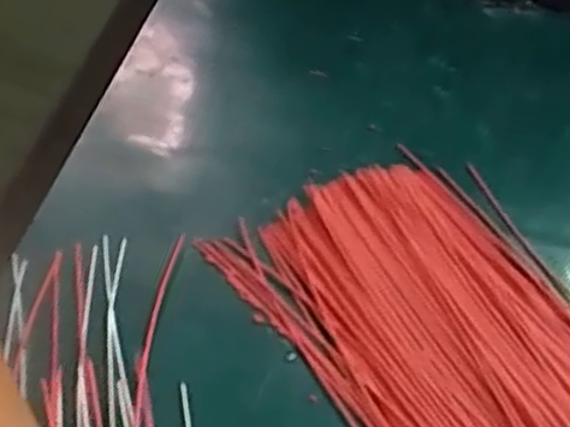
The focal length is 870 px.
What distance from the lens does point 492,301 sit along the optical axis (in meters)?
0.37

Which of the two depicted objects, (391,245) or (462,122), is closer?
(391,245)

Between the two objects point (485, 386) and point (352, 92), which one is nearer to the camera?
point (485, 386)

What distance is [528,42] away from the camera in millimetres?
505

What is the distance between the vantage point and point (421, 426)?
33.0cm

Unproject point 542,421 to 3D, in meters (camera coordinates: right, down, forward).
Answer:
(0.095, 0.077, 0.325)

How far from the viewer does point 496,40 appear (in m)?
0.51

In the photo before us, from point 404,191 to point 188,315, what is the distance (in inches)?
4.46

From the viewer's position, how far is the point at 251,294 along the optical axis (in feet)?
1.21

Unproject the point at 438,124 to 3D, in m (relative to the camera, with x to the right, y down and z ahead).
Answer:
(0.079, -0.046, 0.450)

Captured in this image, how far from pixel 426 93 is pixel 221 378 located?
0.684ft

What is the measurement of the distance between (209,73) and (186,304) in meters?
0.15

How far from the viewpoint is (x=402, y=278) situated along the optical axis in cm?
37.0

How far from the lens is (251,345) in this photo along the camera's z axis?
353 mm

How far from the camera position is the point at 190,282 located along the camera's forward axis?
0.37 m

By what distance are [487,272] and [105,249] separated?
16.5 cm

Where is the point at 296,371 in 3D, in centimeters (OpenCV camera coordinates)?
(0.5, 6.2, 34.8)

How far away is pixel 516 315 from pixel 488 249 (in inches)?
1.41

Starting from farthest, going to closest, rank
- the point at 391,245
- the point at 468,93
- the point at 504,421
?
1. the point at 468,93
2. the point at 391,245
3. the point at 504,421

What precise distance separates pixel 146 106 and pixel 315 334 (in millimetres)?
154

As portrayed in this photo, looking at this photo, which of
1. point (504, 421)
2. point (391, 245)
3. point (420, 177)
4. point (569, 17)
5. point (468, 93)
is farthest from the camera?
point (569, 17)

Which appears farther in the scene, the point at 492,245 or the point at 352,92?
the point at 352,92

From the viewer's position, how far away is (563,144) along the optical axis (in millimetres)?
446
